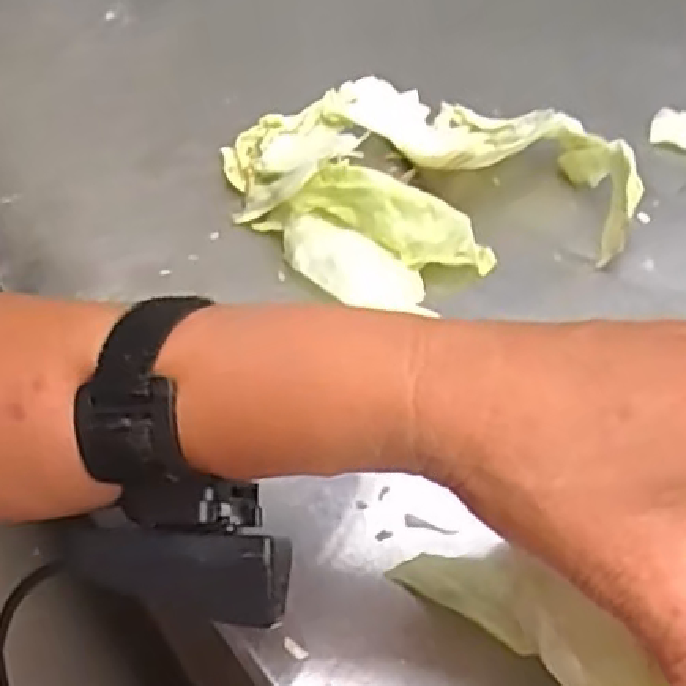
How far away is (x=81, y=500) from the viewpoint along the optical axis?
0.288 m

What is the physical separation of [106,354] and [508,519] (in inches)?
5.08

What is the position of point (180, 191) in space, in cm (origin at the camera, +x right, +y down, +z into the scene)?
(-9.4, -8.8, 50.3)

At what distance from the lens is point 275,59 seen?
0.590 meters

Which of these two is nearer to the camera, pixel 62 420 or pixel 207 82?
pixel 62 420

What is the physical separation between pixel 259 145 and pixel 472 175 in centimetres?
12.8

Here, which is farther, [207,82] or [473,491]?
[207,82]

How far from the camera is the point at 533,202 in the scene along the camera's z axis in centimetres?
54.5

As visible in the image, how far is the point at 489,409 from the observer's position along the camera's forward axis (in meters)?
0.244

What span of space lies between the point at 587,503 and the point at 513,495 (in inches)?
0.71

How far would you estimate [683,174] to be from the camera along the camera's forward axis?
566 millimetres

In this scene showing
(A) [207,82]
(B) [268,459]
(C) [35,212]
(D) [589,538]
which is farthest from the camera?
(A) [207,82]

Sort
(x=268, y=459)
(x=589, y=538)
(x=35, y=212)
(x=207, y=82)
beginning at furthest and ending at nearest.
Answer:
(x=207, y=82), (x=35, y=212), (x=268, y=459), (x=589, y=538)

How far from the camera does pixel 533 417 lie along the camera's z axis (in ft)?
0.794

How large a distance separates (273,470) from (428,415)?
0.053m

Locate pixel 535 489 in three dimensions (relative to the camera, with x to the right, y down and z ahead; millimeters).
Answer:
(49, 38, 239)

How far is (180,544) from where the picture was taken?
0.278 meters

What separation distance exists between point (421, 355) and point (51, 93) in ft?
1.304

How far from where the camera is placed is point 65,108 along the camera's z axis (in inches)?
21.46

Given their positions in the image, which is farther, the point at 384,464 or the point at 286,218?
the point at 286,218

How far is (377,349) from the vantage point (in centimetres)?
25.6

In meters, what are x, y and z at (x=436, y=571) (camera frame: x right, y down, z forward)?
(0.035, 0.089, 0.350)

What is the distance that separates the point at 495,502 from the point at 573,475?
0.021 meters
